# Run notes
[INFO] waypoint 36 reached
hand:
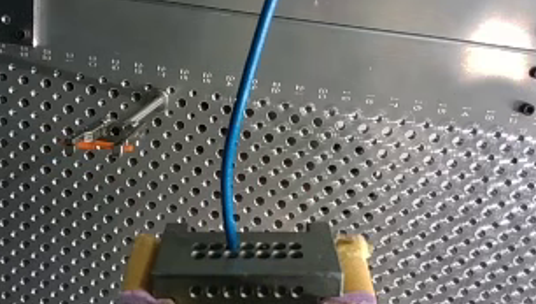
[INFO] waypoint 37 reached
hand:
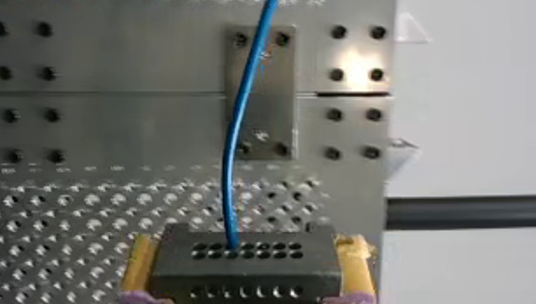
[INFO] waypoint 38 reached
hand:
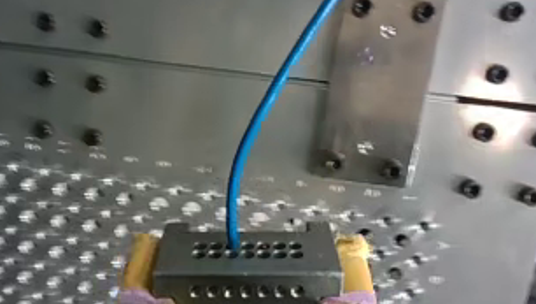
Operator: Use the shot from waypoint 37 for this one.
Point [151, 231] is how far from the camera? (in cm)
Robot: 41.1 centimeters.
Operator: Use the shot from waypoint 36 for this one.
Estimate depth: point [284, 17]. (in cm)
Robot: 43.8 centimeters.
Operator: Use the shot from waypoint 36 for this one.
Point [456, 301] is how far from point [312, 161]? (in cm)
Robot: 19.4 centimeters.
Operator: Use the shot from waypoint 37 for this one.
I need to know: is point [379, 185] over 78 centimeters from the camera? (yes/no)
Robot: No.
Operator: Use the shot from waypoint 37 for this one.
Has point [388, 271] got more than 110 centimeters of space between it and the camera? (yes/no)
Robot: No.
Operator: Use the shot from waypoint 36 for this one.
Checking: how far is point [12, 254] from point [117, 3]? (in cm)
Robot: 26.4 centimeters.
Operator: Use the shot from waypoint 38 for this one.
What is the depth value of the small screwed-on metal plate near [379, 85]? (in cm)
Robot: 28.0 centimeters.
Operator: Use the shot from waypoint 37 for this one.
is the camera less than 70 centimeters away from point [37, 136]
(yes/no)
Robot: Yes.
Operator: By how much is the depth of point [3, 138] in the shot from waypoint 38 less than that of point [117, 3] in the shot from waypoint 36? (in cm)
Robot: 13.0 centimeters.
